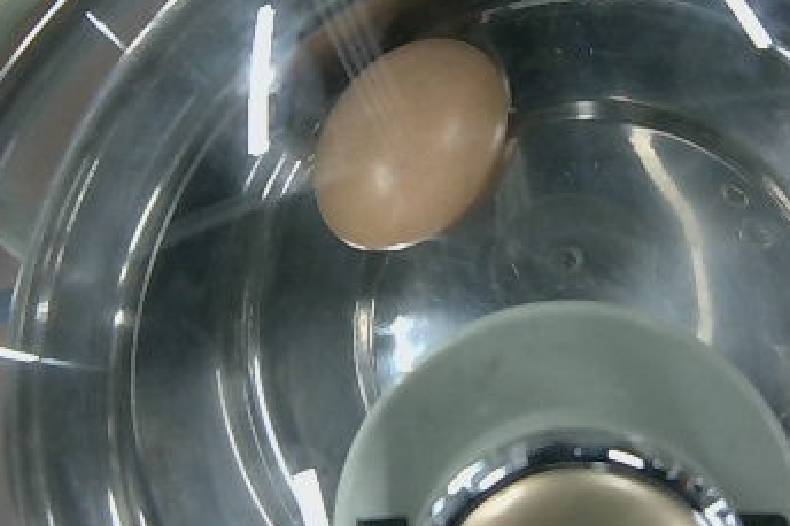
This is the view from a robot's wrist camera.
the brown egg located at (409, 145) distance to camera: 26.4 cm
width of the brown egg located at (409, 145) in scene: 5.9 cm
